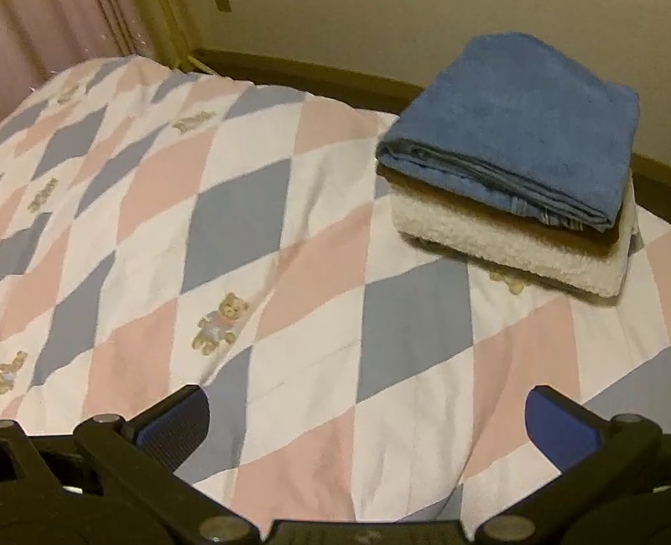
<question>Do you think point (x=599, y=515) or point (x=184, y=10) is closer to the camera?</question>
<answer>Point (x=599, y=515)</answer>
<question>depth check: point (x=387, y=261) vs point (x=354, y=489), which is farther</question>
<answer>Point (x=387, y=261)</answer>
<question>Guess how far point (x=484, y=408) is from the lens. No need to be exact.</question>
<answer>About 18 inches</answer>
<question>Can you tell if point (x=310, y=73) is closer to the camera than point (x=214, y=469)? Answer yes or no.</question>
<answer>No</answer>
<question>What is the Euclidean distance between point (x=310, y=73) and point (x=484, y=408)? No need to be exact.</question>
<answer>About 71 inches</answer>
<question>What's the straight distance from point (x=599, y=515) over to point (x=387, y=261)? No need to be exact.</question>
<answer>About 21 inches</answer>
